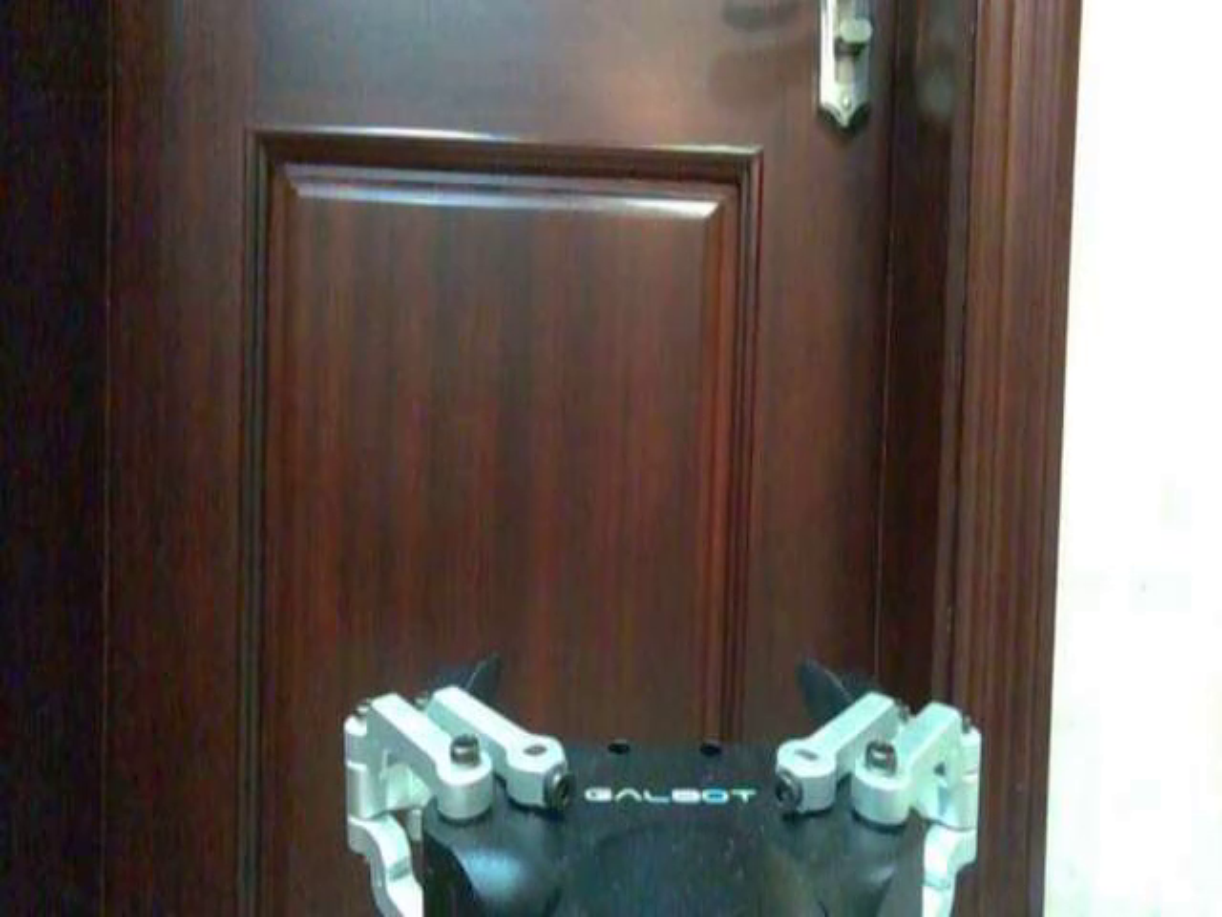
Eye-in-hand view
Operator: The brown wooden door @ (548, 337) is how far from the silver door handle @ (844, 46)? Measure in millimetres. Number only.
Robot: 310
